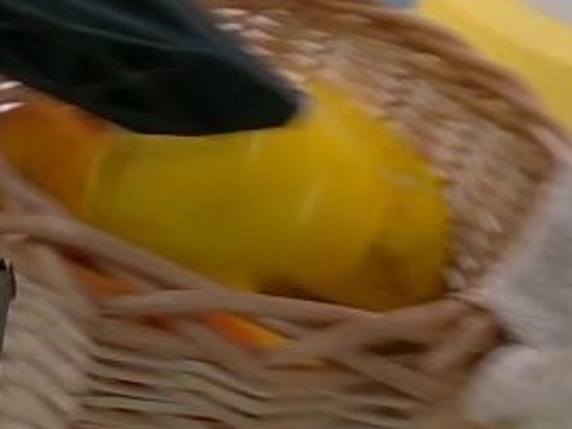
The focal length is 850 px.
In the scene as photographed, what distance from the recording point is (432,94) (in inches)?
11.40

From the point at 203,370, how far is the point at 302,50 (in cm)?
16.8

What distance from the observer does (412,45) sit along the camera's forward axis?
0.923 ft

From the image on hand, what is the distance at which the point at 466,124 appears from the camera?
284mm

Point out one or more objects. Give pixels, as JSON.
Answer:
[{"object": "yellow lemon-like fruit", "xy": [278, 199]}]

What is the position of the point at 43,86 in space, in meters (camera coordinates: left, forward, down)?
(0.038, 0.130, -0.020)

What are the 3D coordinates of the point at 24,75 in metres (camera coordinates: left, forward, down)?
(0.041, 0.129, -0.022)

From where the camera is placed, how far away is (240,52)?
12.5cm

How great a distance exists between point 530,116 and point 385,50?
5.8 cm

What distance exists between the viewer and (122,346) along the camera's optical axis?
0.15 metres

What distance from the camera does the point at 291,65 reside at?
0.30 meters

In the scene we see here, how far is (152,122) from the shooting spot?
0.13 m

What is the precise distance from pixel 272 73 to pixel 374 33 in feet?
0.55

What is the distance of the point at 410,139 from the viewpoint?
0.29 meters

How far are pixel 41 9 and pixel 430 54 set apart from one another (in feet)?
0.59

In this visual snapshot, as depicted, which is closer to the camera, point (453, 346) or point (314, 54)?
point (453, 346)

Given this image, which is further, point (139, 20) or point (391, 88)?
point (391, 88)
